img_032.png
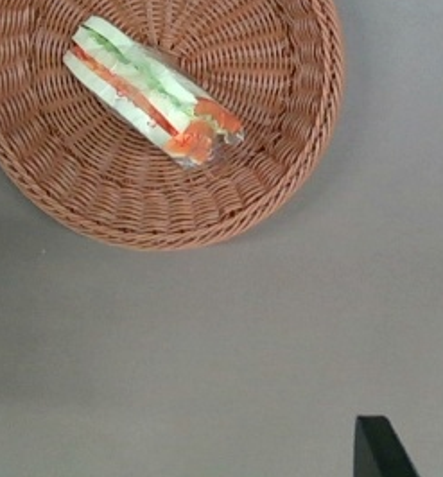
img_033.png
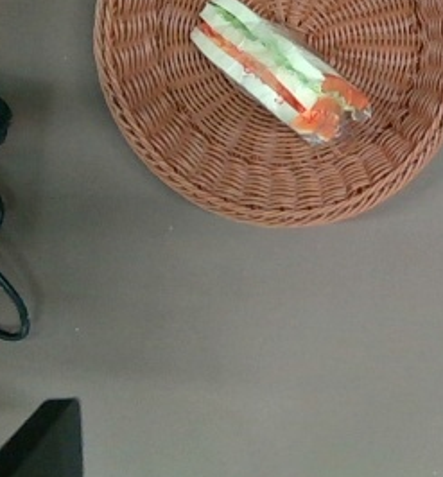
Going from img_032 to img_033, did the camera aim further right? no
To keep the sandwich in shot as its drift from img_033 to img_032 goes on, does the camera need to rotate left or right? left
